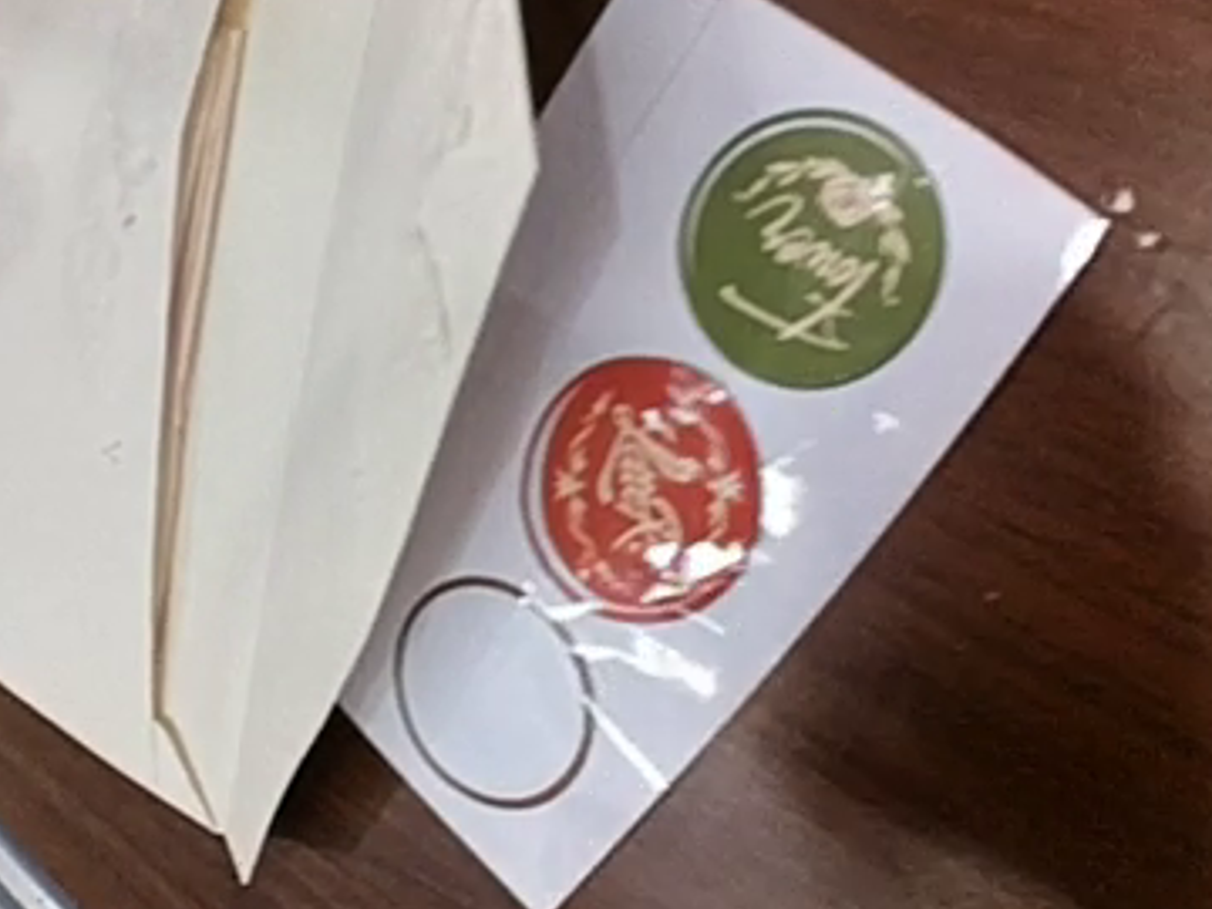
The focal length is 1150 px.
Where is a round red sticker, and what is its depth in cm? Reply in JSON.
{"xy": [644, 466], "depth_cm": 13.7}
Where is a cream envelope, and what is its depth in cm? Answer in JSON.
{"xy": [240, 139], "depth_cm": 17.1}
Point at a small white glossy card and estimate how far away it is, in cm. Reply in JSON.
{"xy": [772, 281], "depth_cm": 12.9}
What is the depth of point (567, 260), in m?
0.14
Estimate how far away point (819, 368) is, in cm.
12.6
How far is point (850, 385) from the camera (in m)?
0.12
